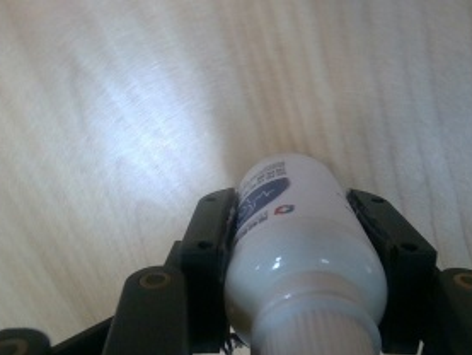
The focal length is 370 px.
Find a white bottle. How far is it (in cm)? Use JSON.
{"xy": [305, 294], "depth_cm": 6.2}
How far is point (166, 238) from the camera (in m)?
0.131
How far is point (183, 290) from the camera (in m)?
0.068
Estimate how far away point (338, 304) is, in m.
0.061
